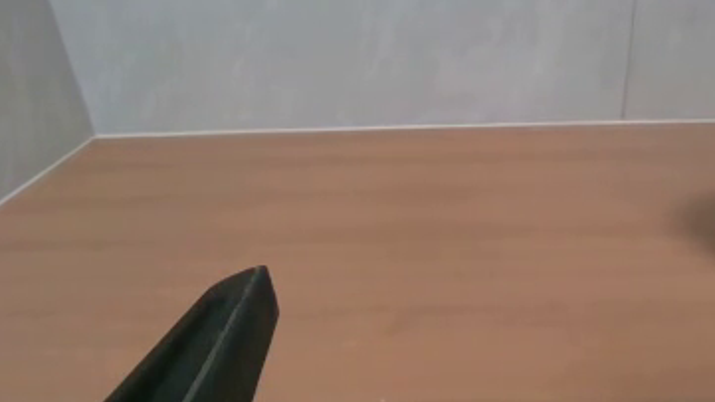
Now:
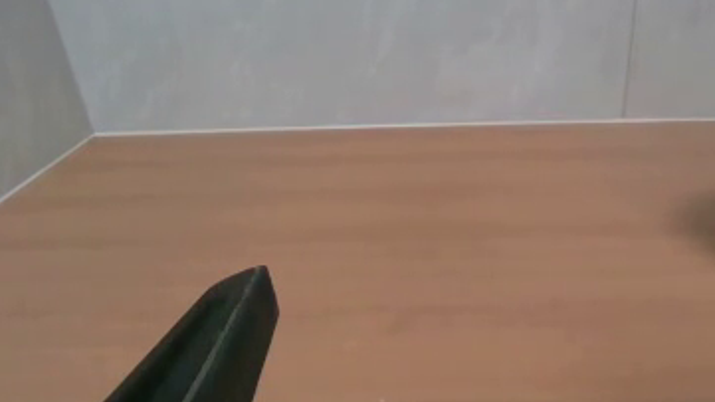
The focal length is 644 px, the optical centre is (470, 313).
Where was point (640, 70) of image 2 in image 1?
[640, 71]
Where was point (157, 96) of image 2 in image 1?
[158, 97]
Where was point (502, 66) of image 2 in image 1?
[501, 67]
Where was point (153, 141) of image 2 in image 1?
[154, 143]
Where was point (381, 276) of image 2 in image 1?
[381, 277]
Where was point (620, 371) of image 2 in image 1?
[620, 371]
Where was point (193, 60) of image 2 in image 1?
[193, 62]
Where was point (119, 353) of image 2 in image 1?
[120, 354]
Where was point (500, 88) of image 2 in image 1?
[499, 89]
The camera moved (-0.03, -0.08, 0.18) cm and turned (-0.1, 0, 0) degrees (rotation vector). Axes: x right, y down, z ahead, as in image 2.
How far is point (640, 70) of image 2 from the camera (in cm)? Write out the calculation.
In image 1: (640, 71)
Lens distortion: small
Without the rotation = (640, 71) rotated by (0.1, 0, 0) degrees = (640, 70)
Disparity in x = 640 - 640 = 0 px, too small to triangulate
Depth by eye ~ 91.7 cm
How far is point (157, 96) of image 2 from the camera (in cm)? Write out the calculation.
In image 1: (158, 97)
Lens distortion: small
Without the rotation = (158, 97) rotated by (0.1, 0, 0) degrees = (158, 96)
Disparity in x = 158 - 157 = 1 px, too small to triangulate
Depth by eye ~ 91.9 cm
